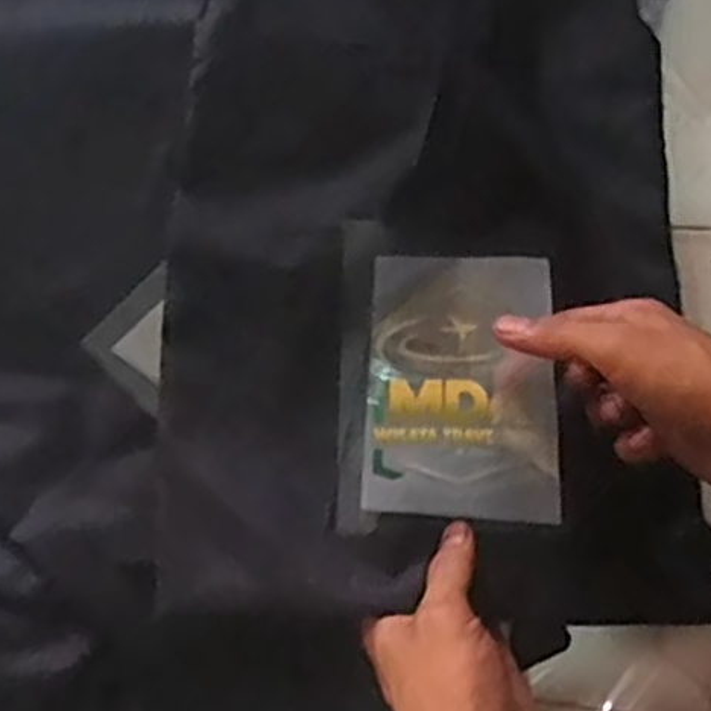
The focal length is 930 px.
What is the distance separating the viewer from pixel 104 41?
45.9cm

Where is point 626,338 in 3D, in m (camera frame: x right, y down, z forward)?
(0.118, -0.008, 0.397)

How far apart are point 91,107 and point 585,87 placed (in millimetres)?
289

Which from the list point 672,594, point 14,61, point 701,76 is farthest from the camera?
point 701,76

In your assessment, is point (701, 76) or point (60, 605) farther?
point (701, 76)

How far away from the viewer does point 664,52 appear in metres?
0.563

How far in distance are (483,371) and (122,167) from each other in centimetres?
20.9

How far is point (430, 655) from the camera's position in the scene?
1.333ft

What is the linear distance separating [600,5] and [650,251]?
0.159 meters

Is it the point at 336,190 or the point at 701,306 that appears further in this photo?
the point at 701,306

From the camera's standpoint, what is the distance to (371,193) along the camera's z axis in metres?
0.472

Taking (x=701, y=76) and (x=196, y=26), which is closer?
(x=196, y=26)

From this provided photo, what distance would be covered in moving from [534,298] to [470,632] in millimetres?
162

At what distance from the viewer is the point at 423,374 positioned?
47.1cm

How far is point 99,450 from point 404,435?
0.150 meters

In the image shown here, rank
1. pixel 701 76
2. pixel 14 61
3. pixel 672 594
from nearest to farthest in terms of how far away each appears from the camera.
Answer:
pixel 14 61
pixel 672 594
pixel 701 76

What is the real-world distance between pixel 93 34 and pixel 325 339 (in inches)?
7.54

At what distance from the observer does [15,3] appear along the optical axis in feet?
1.488

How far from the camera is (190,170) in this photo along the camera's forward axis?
0.467 m

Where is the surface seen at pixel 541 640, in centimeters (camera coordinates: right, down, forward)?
(10.1, 15.3, 50.7)

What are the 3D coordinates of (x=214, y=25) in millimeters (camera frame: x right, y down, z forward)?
(-72, -170, 469)

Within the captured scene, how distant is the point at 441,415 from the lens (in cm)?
46.9

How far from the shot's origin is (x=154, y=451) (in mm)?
461
